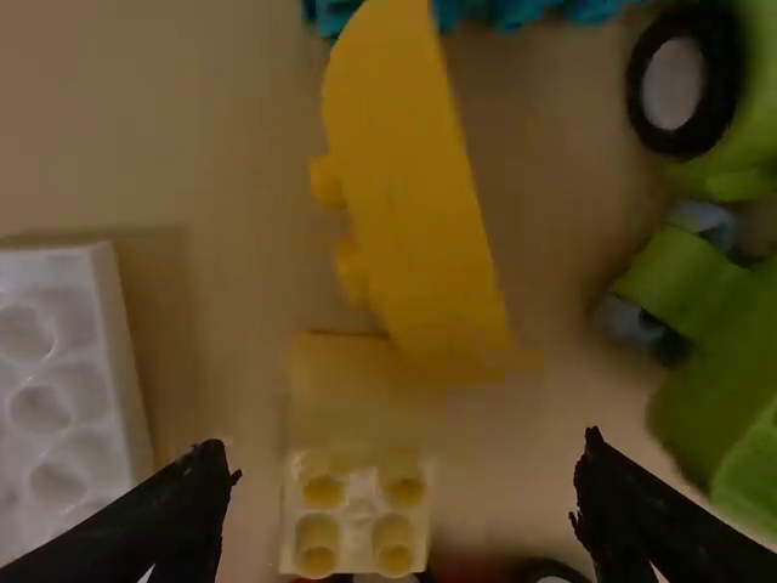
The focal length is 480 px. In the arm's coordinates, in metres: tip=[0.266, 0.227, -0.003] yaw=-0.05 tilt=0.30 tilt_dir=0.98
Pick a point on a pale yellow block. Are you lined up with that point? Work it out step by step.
Pale yellow block: pixel (356, 516)
Where the gripper would land: (387, 421)
Gap right in the picture ≈ -0.009 m
Gap up in the picture ≈ -0.018 m
Picture right, in the arm's axes = (cos(yaw), sin(yaw)) = (cos(-0.05), sin(-0.05)) = (0.999, -0.050)
Picture up, in the arm's axes = (-sin(yaw), cos(yaw)) = (0.050, 0.999)
Move = gap right · picture right + gap up · picture up = -0.009 · (0.999, -0.050) + (-0.018) · (0.050, 0.999) = (-0.010, -0.018) m
New position = tip + move = (0.266, 0.227) + (-0.010, -0.018) = (0.256, 0.209) m
Length of the move = √((-0.010)² + (-0.018)²) = 0.021 m
Lined up (within 0.02 m)? 0.021 ≥ 0.02, so no
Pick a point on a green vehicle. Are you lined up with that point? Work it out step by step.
Green vehicle: pixel (715, 340)
Where the gripper would land: (387, 421)
Gap right in the picture ≈ 0.065 m
Gap up in the picture ≈ 0.024 m
Picture right, in the arm's axes = (cos(yaw), sin(yaw)) = (cos(-0.05), sin(-0.05)) = (0.999, -0.050)
Picture up, in the arm's axes = (-sin(yaw), cos(yaw)) = (0.050, 0.999)
Move = gap right · picture right + gap up · picture up = 0.065 · (0.999, -0.050) + 0.024 · (0.050, 0.999) = (0.066, 0.021) m
New position = tip + move = (0.266, 0.227) + (0.066, 0.021) = (0.332, 0.248) m
Length of the move = √(0.066² + 0.021²) = 0.069 m
Lined up (within 0.02 m)? 0.069 ≥ 0.02, so no
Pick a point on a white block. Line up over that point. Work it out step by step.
White block: pixel (61, 388)
Where the gripper would land: (387, 421)
Gap right in the picture ≈ -0.070 m
Gap up in the picture ≈ 0.015 m
Picture right, in the arm's axes = (cos(yaw), sin(yaw)) = (cos(-0.05), sin(-0.05)) = (0.999, -0.050)
Picture up, in the arm's axes = (-sin(yaw), cos(yaw)) = (0.050, 0.999)
Move = gap right · picture right + gap up · picture up = -0.070 · (0.999, -0.050) + 0.015 · (0.050, 0.999) = (-0.069, 0.018) m
New position = tip + move = (0.266, 0.227) + (-0.069, 0.018) = (0.197, 0.245) m
Length of the move = √((-0.069)² + 0.018²) = 0.071 m
Already lined up (within 0.02 m)? 0.071 ≥ 0.02, so no
